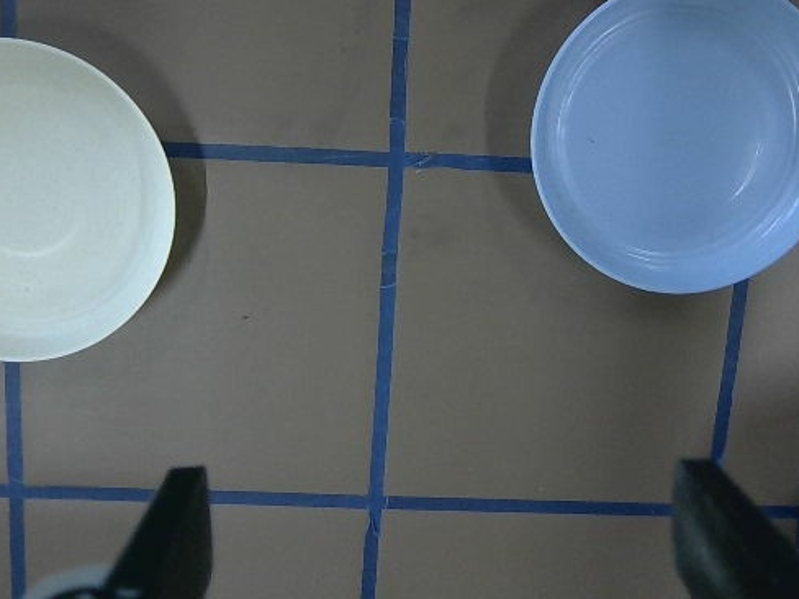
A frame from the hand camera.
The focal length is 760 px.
How far am I from the blue plate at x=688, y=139, measured at the fingertips? Tell me briefly.
approx 39.7 cm
